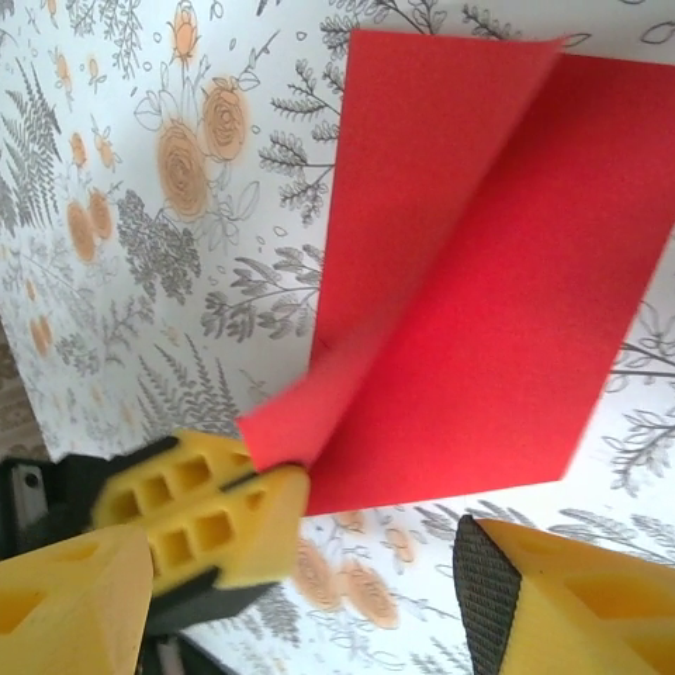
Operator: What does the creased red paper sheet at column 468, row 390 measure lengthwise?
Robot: 13.6 cm
